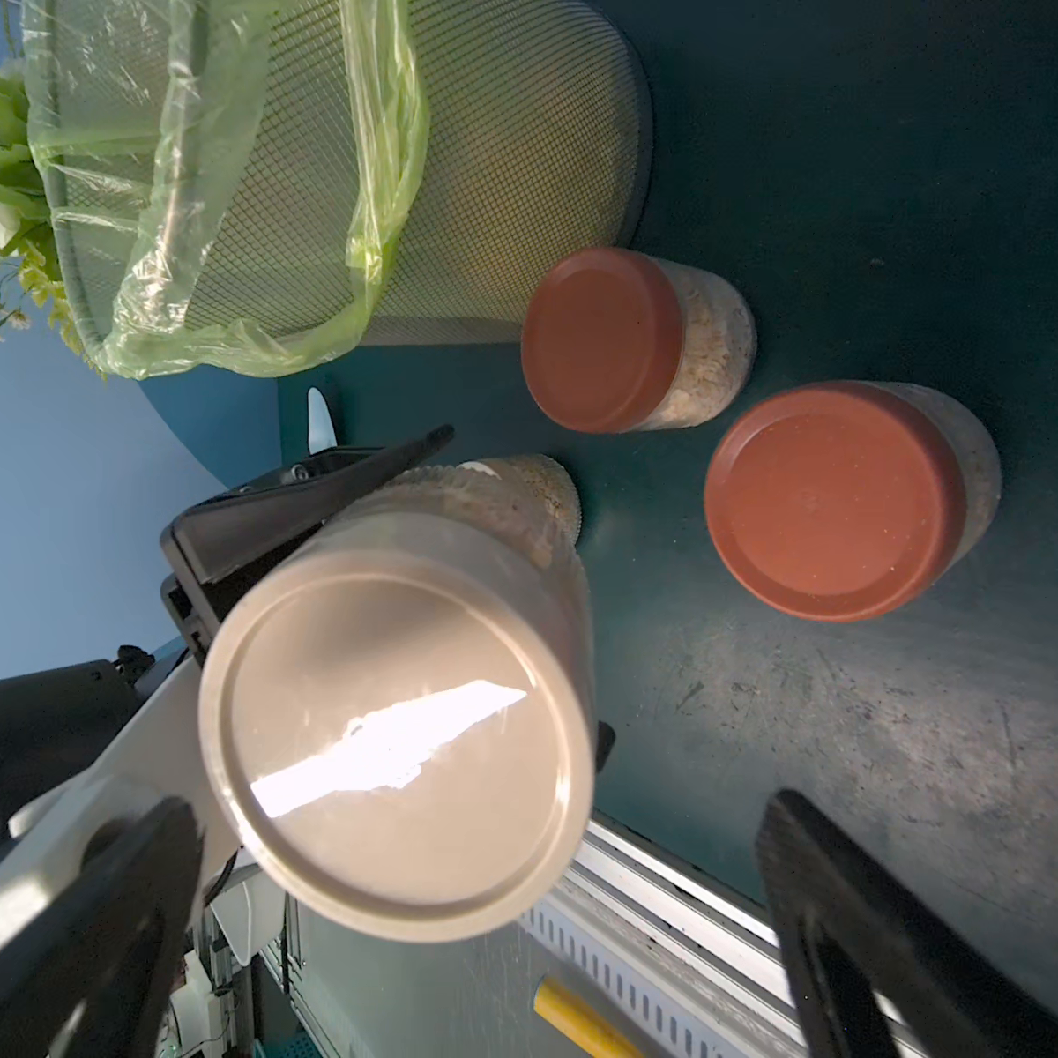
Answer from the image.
<question>If I tell someone standing where the camera is to look right of the jar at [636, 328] to find the beige lid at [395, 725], is that correct advice?</question>
<answer>no</answer>
<question>Sliding the jar straight sideways in the image until it meets the beige lid, which direction would it travel: right or left?</question>
<answer>left</answer>
